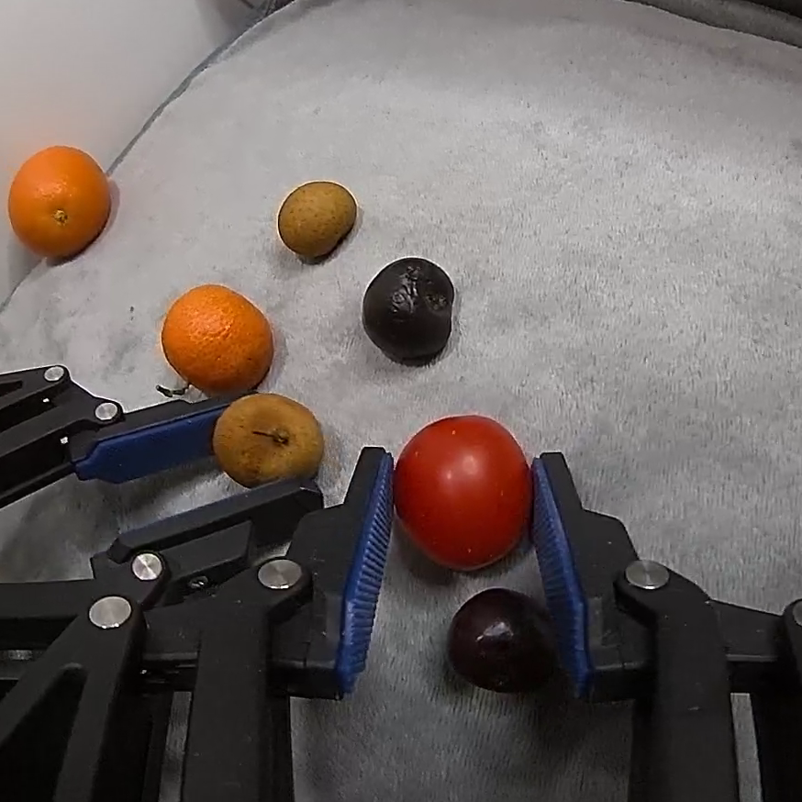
If the red tomato @ (463, 484) were spun around to face directly toward the small orange @ (61, 190), which side of the picture would it be facing, right or left?
Answer: Left.
In a mirror-image copy of this picture, where would the small orange @ (61, 190) be relative to the red tomato @ (463, 484): right or left?
Answer: Right.
